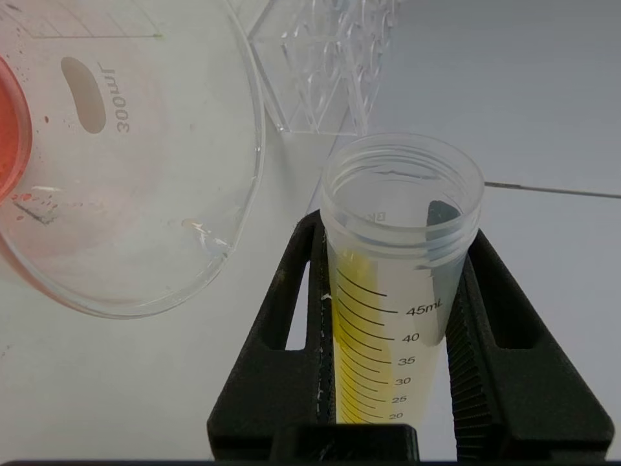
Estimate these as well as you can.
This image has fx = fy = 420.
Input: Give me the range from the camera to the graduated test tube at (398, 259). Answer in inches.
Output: 3.6in
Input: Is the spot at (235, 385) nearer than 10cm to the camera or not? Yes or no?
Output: yes
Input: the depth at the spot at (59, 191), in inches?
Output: 7.4in
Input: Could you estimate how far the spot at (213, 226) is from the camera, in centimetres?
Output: 29.1cm
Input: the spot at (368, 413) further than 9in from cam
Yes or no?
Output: no
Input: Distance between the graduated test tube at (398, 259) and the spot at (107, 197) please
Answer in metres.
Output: 0.170m
